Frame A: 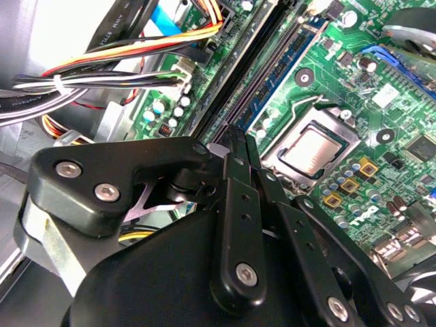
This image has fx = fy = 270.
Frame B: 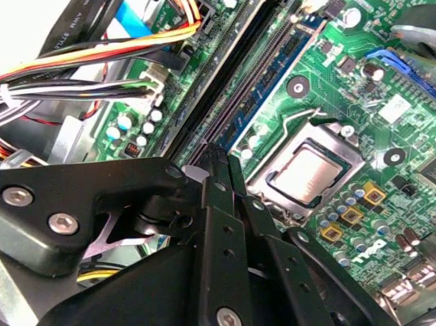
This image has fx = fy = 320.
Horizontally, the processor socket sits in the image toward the right.
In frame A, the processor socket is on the right.
